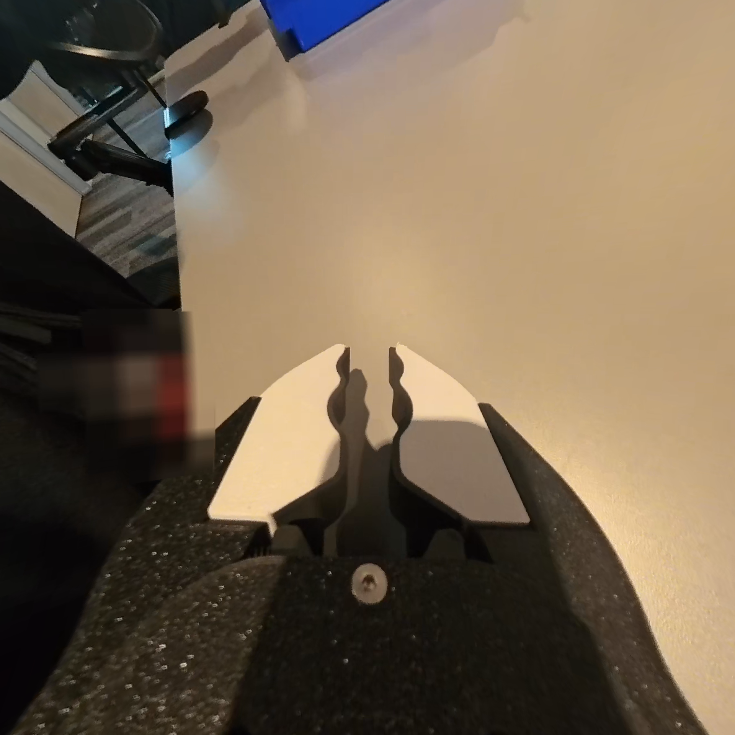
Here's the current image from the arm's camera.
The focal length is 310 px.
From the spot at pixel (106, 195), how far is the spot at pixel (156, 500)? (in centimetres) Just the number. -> 324.0
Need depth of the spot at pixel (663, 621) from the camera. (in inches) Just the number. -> 4.1
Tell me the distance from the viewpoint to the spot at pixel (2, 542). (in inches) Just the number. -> 5.5
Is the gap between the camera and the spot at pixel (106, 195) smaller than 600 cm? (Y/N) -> Y.
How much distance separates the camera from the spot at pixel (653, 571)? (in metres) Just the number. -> 0.111
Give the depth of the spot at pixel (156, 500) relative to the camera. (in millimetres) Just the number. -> 64
